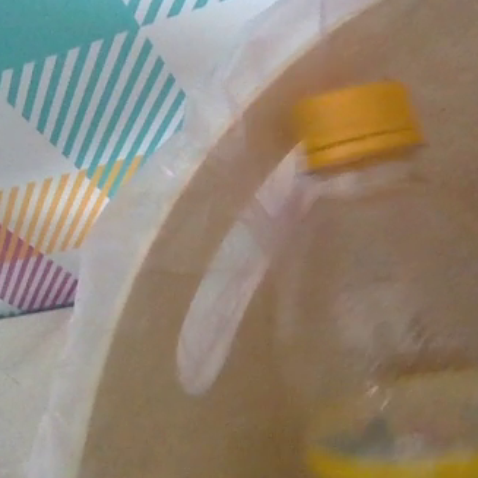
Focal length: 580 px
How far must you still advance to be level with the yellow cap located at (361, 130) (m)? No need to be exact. around 0.06m
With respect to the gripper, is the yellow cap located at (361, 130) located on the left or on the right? right
